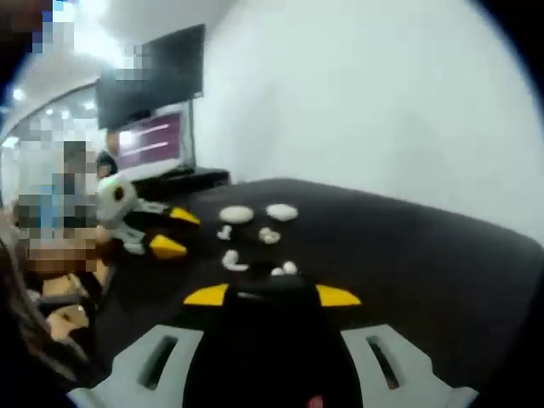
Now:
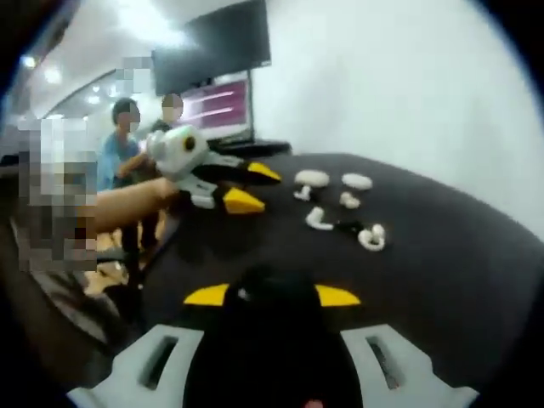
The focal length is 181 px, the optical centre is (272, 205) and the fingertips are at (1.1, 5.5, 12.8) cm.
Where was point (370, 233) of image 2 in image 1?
[281, 270]
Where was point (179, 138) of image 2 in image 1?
[110, 188]
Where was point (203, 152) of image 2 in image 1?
[132, 200]
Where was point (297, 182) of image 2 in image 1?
[222, 220]
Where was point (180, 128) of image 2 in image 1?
[111, 178]
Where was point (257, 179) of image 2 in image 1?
[180, 224]
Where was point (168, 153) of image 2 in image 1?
[101, 202]
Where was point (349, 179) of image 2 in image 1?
[274, 211]
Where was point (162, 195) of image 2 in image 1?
[99, 242]
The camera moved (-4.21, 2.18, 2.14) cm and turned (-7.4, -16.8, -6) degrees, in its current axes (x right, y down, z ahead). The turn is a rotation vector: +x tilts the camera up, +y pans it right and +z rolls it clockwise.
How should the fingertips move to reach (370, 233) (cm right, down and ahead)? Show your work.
Match in image 1: (281, 270)
Lens distortion: too large to triangulate
Estimated depth ≈ 16.3 cm
Right of the camera ≈ 9.9 cm
Down from the camera ≈ 2.8 cm
Offset = (right, down, depth) - fingertips = (9.9, 2.8, 16.3) - (1.1, 5.5, 12.8) = (8.8, -2.7, 3.5) cm
Between the fingers? no
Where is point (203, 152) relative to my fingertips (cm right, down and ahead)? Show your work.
Match in image 1: (132, 200)
Lens distortion: too large to triangulate
Estimated depth ≈ 25.6 cm
Right of the camera ≈ -10.6 cm
Down from the camera ≈ -8.2 cm
Offset = (right, down, depth) - fingertips = (-10.6, -8.2, 25.6) - (1.1, 5.5, 12.8) = (-11.7, -13.7, 12.8) cm
Between the fingers? no
